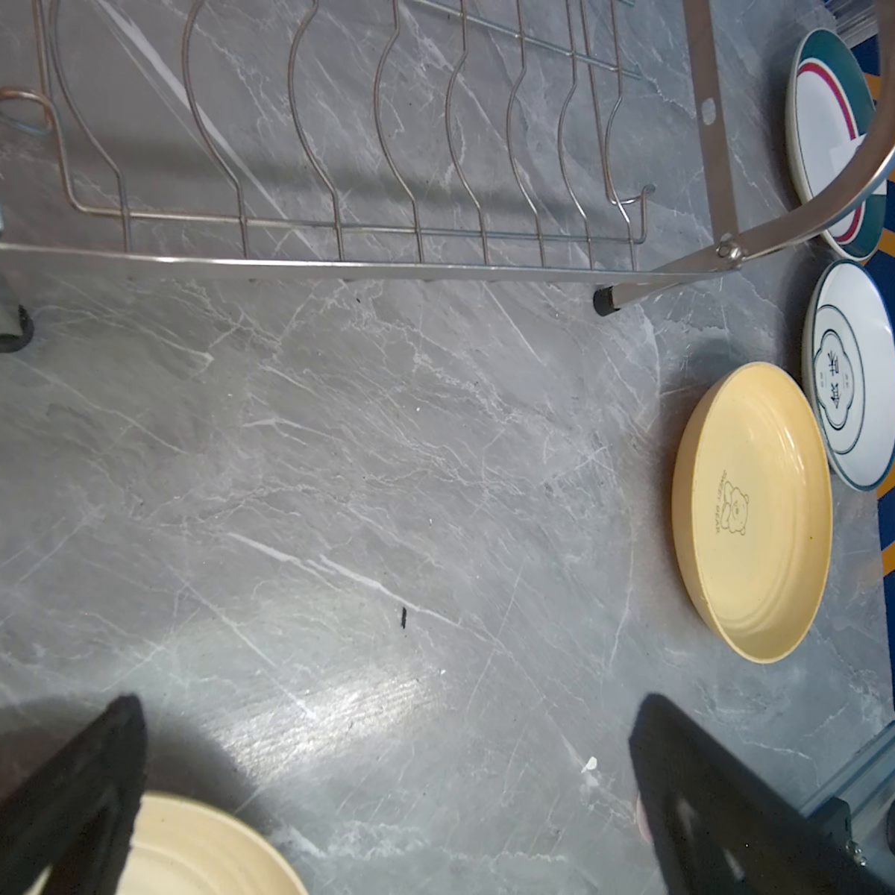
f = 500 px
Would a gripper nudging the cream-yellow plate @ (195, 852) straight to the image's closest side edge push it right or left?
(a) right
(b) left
b
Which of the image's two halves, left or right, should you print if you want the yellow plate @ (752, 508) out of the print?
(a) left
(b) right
a
